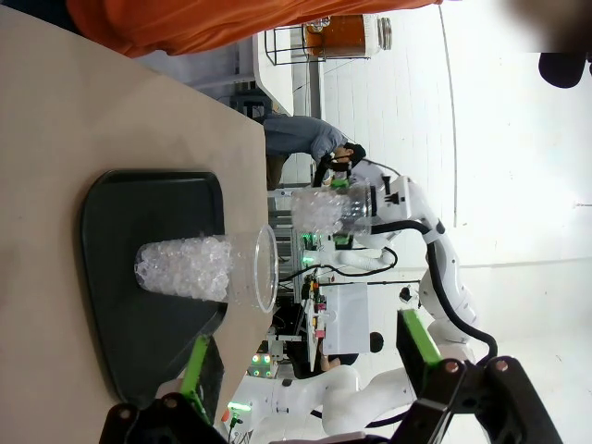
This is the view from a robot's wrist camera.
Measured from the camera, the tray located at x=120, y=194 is 12.2in away.
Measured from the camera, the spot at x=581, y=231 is 151.9in away.
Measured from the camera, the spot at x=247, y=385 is 34.4in away.
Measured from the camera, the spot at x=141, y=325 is 13.8in away.
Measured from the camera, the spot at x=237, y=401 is 32.8in away.
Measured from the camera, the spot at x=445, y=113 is 152.3in away.
